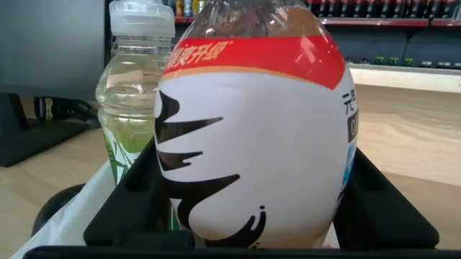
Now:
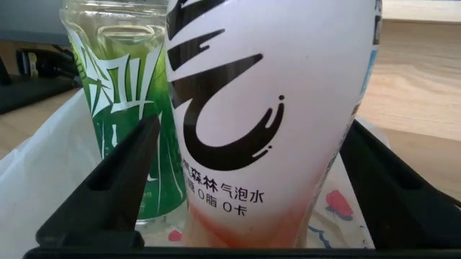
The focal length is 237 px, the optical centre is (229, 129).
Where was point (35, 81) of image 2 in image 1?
[50, 127]
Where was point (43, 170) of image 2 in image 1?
[74, 239]
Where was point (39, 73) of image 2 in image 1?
[54, 116]
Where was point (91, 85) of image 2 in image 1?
[118, 167]
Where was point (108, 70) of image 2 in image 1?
[134, 159]
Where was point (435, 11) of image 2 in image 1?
[408, 79]
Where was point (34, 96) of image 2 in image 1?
[50, 142]
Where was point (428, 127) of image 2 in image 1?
[418, 171]
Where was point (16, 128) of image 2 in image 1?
[34, 176]
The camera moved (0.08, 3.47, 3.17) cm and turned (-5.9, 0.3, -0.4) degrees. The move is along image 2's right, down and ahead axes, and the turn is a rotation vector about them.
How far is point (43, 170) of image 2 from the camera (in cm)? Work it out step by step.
Match in image 1: (74, 239)
Lens distortion: small
Without the rotation = (74, 239) rotated by (5.9, -0.3, 0.4) degrees = (78, 210)
Shift in y = 210 - 170 = 40 px
Pixels from centre = 210 - 129 = 81 px
Depth = (focal length * move down - pixels from centre * move ahead) / shift = (237 * 3.47 - 81 * 3.17) / 40 = (822.39 - 256.77) / 40 = 565.62 / 40 = 14.1 cm
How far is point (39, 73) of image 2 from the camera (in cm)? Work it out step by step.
Match in image 1: (54, 116)
Lens distortion: small
Without the rotation = (54, 116) rotated by (5.9, -0.3, 0.4) degrees = (50, 90)
Shift in y = 90 - 73 = 17 px
Pixels from centre = 90 - 129 = -39 px
Depth = (focal length * move down - pixels from centre * move ahead) / shift = (237 * 3.47 - (-39) * 3.17) / 17 = (822.39 - (-123.63)) / 17 = 946.02 / 17 = 55.6 cm
